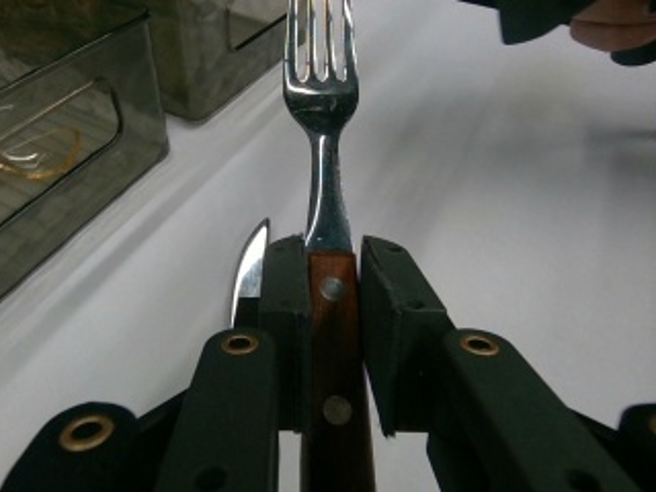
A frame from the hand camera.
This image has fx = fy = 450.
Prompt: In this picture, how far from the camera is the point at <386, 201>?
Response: 9.5in

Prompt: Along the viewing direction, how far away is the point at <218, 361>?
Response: 2.4in

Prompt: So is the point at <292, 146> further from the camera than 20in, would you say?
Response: No

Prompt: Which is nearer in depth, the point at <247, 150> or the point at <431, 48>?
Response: The point at <247, 150>

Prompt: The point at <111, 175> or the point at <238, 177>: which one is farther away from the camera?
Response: The point at <238, 177>

